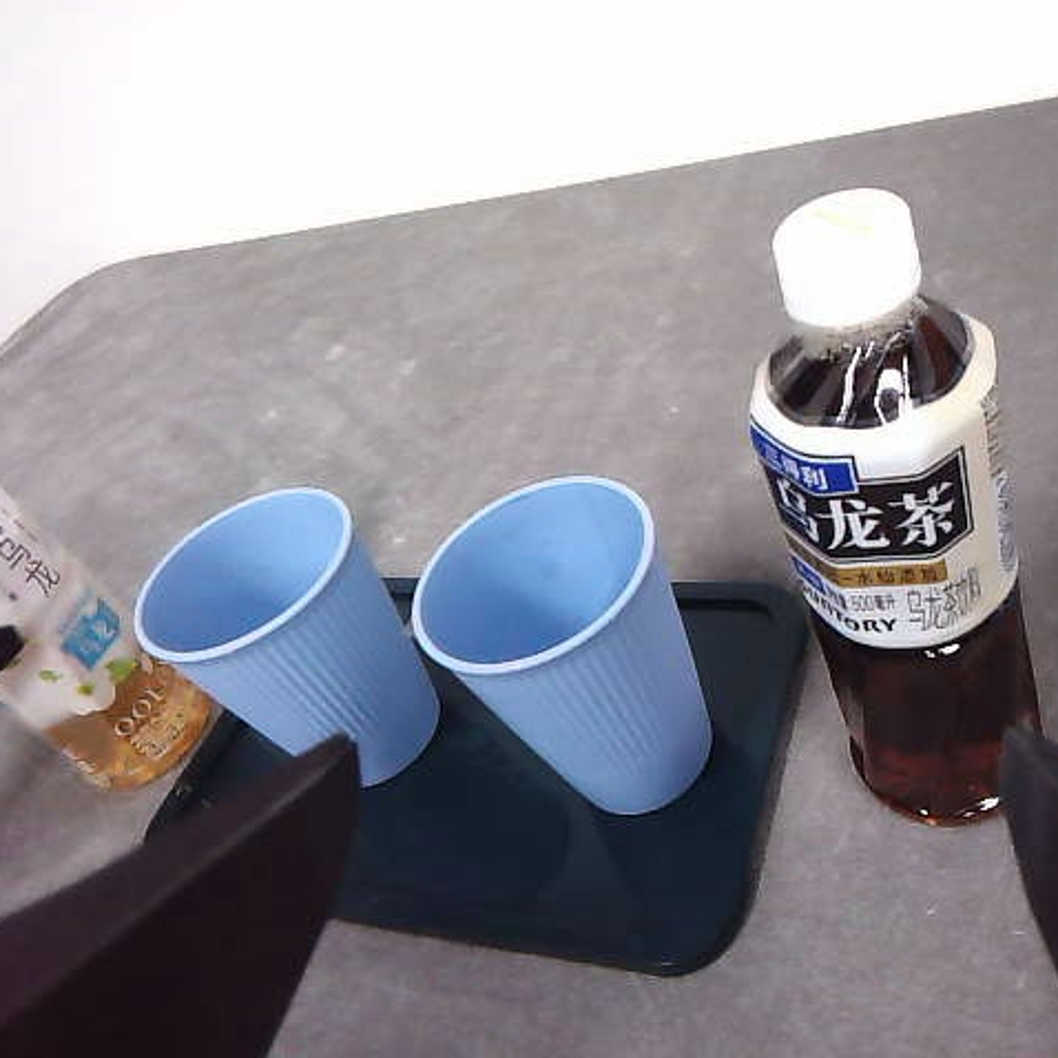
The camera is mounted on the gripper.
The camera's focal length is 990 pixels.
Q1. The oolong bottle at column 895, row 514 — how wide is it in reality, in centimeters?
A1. about 5.6 cm

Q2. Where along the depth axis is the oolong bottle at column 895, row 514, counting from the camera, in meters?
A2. about 0.232 m

